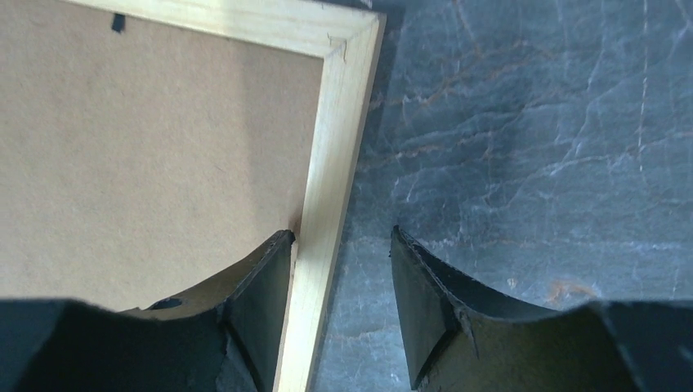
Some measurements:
Between the surface at [382, 265] and the surface at [608, 214], the distance is 8.9 cm.
The distance between the lens and the surface at [269, 309] is 10.3 cm.
From the lens, the surface at [382, 265] is about 16.1 cm away.
The depth of the surface at [608, 214] is 12.7 cm.
Along the camera's viewing axis, the surface at [552, 219] is 13.3 cm out.
Depth comparison of the surface at [342, 95] and the surface at [131, 165]: the farther is the surface at [131, 165].
